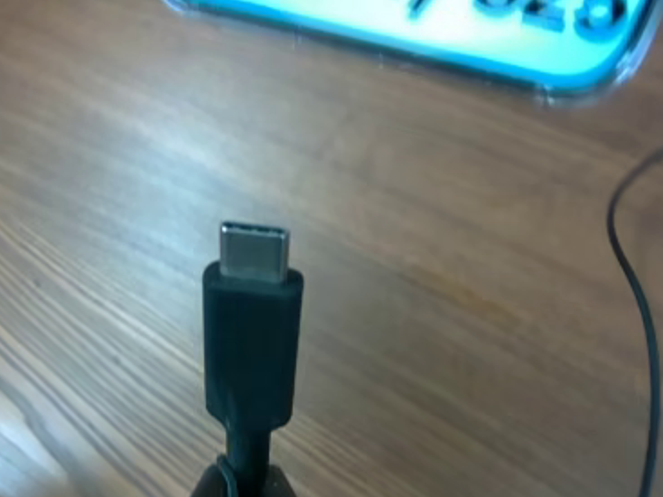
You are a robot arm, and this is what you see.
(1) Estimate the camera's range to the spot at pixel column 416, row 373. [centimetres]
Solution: 41.9 cm.
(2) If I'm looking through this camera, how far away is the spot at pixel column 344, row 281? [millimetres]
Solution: 446 mm.
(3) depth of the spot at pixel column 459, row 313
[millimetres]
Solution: 430 mm.
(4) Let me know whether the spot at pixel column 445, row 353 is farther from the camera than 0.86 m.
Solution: No.
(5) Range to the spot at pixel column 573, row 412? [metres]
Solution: 0.402 m.
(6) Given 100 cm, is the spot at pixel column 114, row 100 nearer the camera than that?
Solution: Yes.
